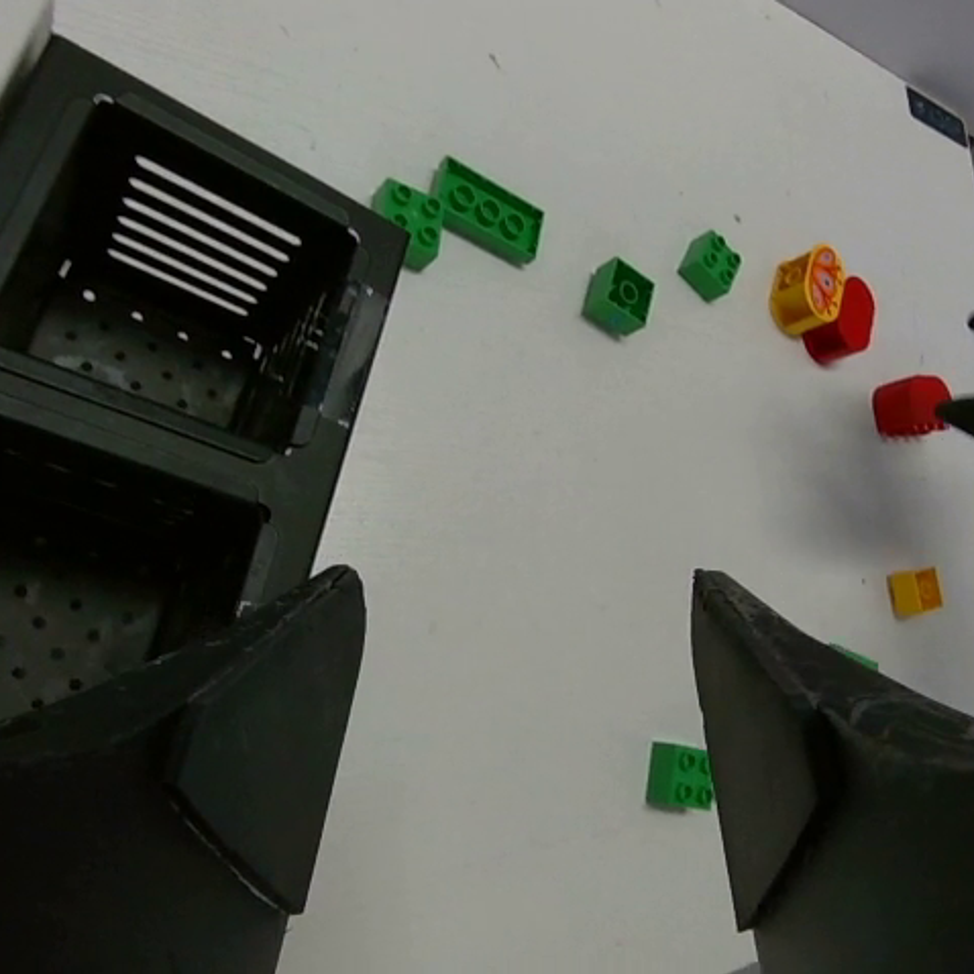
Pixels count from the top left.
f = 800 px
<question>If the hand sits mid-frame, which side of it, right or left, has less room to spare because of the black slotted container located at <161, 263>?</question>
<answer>Left</answer>
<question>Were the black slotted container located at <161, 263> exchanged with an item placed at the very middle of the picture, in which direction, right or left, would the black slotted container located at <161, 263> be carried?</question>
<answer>Right</answer>
